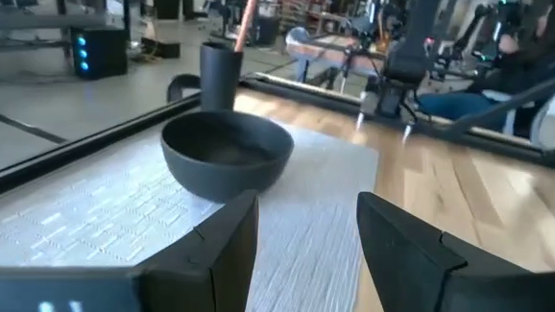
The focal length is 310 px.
The depth of the bowl at (228, 151) is 0.44 meters.
In the comparison between the spot at (38, 12) and the spot at (159, 54), the closer to the camera is the spot at (38, 12).
Comparing the spot at (256, 122) and the spot at (40, 125), the more distant object is the spot at (40, 125).
The real-world distance between the spot at (159, 54) and the bowl at (228, 151) is approximately 4.30 meters.
In camera coordinates, the spot at (161, 29) has a depth of 4.39 meters.
